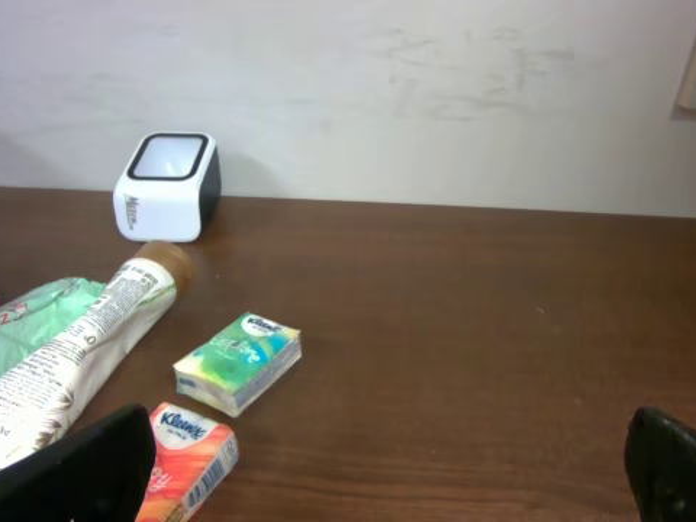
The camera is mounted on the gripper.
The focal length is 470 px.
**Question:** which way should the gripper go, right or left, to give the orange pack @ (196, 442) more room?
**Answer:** Right.

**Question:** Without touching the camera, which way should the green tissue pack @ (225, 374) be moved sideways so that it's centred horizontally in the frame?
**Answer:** Right.

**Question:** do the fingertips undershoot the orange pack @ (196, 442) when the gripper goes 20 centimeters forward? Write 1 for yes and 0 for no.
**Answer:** 0

